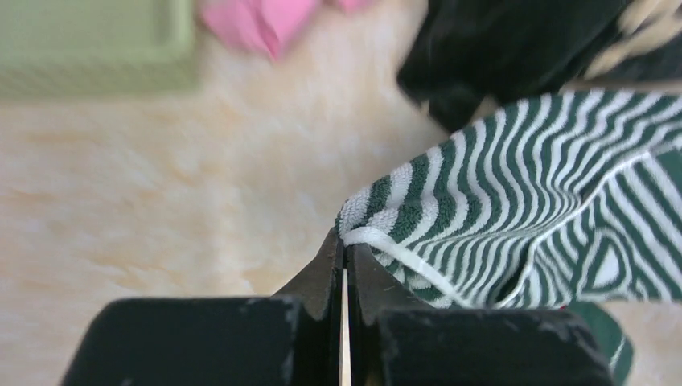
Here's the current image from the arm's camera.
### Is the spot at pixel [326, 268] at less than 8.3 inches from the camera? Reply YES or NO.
YES

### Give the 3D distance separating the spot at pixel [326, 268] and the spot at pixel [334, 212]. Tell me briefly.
Straight-line distance, the spot at pixel [326, 268] to the spot at pixel [334, 212]: 8.9 inches.

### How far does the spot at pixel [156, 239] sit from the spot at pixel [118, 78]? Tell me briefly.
distance from the spot at pixel [118, 78] to the spot at pixel [156, 239] is roughly 5.3 inches

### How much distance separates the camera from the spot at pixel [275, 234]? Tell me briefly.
From the lens, the spot at pixel [275, 234] is about 12.4 inches away.

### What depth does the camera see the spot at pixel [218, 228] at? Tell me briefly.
From the lens, the spot at pixel [218, 228] is about 12.1 inches away.

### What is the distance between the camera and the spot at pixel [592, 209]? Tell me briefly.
From the lens, the spot at pixel [592, 209] is about 11.3 inches away.

